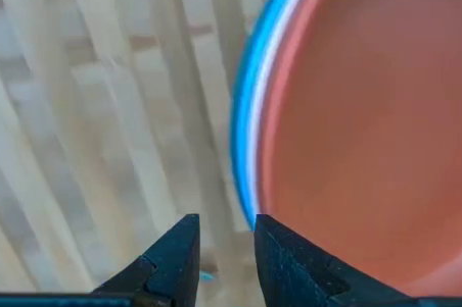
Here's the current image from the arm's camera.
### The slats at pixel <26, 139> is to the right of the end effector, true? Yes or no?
No.

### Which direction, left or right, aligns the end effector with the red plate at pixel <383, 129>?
Right.

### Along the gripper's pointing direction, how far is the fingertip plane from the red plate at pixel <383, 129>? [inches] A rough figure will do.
3 inches.

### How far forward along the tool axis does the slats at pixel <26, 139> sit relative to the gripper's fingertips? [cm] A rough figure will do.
16 centimetres.

